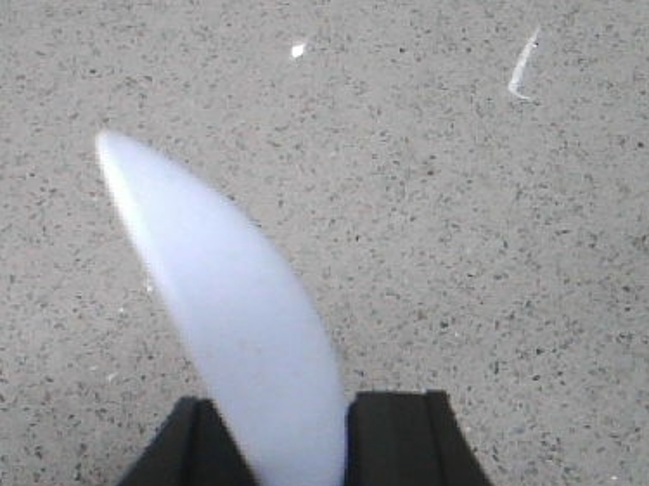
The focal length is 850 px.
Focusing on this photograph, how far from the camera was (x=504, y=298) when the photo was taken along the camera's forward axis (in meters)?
0.35

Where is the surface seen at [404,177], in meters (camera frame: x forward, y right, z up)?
(0.376, 0.035, 0.029)

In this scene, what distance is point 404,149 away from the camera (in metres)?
0.38

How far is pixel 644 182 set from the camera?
0.38 meters

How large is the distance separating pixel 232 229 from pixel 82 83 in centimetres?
30.5

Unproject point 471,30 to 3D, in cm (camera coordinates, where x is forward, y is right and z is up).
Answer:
(41.6, 7.1, 10.3)

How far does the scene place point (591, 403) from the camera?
13.22 inches

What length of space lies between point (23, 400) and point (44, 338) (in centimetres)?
2.5

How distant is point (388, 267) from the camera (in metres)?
0.36

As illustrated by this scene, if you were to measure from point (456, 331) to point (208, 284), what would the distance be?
0.844ft

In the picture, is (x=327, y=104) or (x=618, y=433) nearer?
(x=618, y=433)

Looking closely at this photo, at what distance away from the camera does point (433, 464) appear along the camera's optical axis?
0.10 meters

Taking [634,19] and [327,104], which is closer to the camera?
[327,104]

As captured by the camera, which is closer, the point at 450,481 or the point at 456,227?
the point at 450,481

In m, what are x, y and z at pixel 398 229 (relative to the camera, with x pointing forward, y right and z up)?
(0.364, 0.032, 0.006)

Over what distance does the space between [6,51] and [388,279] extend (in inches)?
8.01

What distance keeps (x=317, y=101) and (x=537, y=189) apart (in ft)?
0.35

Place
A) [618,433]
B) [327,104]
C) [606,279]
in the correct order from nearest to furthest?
[618,433] → [606,279] → [327,104]

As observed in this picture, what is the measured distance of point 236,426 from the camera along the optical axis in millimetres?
95

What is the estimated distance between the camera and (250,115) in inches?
15.15

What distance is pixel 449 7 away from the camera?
42.1cm

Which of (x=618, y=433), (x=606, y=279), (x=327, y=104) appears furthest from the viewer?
(x=327, y=104)

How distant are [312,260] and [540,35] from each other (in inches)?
6.55
